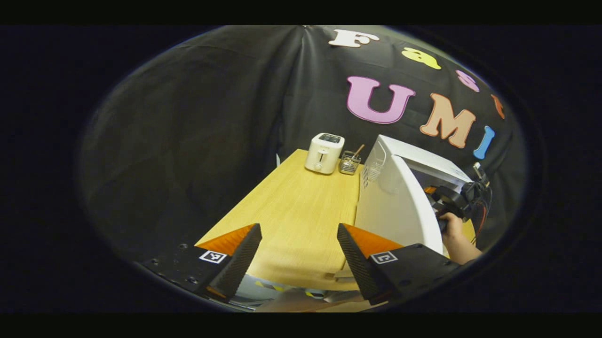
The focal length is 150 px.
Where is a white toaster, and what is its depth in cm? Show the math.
Location: (324, 152)
Opposite edges: (308, 148), (338, 157)
Size in pixels = sqrt((338 - 308)^2 + (157 - 148)^2) = 31 px
True size ≈ 13.1 cm
Depth = focal length * true size / size in pixels = 150 * 13.1 / 31 = 63.4 cm
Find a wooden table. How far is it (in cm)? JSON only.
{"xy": [291, 206], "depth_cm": 46.2}
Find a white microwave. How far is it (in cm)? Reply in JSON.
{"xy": [376, 173], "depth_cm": 45.4}
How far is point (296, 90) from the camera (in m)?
0.679
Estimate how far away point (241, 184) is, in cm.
70.2
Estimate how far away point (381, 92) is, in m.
0.563
